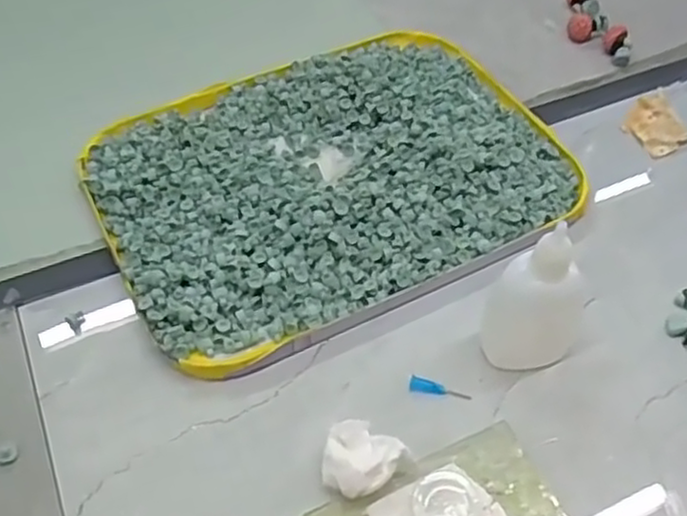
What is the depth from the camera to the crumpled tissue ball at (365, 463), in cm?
31.2
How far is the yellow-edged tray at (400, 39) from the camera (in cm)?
42.9
